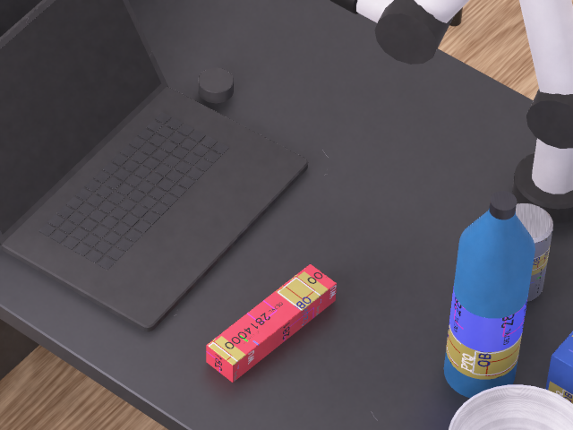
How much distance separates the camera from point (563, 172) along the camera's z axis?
3023mm

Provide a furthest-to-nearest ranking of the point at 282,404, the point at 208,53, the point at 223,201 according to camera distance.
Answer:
the point at 208,53, the point at 223,201, the point at 282,404

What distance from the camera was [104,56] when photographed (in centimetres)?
310.7

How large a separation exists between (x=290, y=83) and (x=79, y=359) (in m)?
0.55

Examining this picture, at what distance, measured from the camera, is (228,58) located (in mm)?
3254

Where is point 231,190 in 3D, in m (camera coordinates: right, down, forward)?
(-0.072, -0.032, 3.073)

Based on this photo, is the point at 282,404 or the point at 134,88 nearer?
the point at 282,404

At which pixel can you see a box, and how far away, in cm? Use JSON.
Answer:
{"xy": [270, 322], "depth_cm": 289.7}

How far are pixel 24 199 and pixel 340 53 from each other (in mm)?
518

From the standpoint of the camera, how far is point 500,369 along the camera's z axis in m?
2.83

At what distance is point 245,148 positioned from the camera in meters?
3.12

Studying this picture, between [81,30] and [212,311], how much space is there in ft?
1.37

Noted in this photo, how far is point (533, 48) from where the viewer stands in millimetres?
2895

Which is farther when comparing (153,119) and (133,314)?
(153,119)

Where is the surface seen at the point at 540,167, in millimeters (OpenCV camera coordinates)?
(326, -61, 3033)

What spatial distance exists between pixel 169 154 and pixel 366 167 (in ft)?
0.85

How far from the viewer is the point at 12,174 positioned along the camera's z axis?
3.00 metres

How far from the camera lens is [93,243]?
118.31 inches
